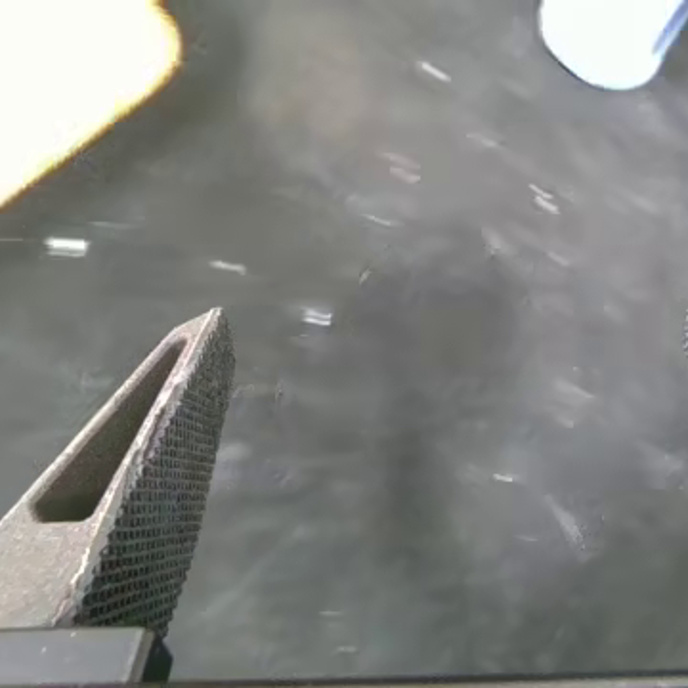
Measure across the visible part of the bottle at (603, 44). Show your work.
True span: about 5.3 cm
Edge pixels: (543, 44), (671, 44)
Span in pixels = 671 - 543 = 128 px
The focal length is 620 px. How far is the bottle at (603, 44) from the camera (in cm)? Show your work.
Distance from the camera = focal length * true span / span in pixels = 620 * 5.3 / 128 = 25.7 cm
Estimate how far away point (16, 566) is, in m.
0.07
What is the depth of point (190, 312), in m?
0.21
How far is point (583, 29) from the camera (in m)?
0.25
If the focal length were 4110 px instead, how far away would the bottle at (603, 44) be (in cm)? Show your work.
Distance from the camera = focal length * true span / span in pixels = 4110 * 5.3 / 128 = 170.2 cm
